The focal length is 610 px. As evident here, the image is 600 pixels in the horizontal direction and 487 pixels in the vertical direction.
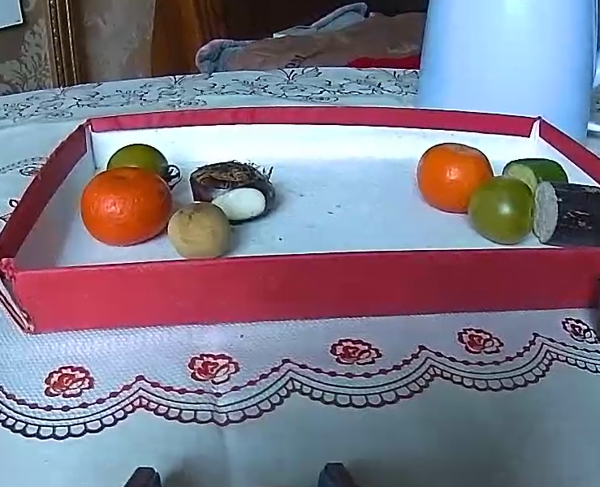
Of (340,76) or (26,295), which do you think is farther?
(340,76)

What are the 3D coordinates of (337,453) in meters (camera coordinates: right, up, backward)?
(0.012, -0.064, -0.181)

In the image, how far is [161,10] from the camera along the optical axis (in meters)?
1.22

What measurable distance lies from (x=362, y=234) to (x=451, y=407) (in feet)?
0.41

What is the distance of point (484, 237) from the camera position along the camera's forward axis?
12.25 inches

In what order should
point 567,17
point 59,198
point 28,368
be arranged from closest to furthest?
point 28,368, point 59,198, point 567,17

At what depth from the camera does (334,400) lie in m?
0.20

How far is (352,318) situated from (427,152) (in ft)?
0.43

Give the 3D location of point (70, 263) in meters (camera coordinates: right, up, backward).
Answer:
(-0.109, -0.008, -0.275)

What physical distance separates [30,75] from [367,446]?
1.03 m

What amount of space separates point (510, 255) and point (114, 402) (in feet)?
0.53

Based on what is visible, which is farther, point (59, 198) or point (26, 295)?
point (59, 198)

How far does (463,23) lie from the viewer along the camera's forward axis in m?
0.44

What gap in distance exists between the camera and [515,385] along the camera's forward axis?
0.21 metres

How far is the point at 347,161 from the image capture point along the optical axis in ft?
1.30

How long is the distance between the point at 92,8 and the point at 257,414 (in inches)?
45.27

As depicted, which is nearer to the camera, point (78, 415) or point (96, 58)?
point (78, 415)

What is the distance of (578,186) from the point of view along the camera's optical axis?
0.986 feet

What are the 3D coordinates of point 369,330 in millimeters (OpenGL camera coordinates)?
(27, -34, -239)

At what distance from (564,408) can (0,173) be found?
380 millimetres

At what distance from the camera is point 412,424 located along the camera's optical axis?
0.19m

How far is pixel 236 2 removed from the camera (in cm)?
128.8

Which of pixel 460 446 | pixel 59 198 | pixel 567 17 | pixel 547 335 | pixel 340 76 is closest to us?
pixel 460 446
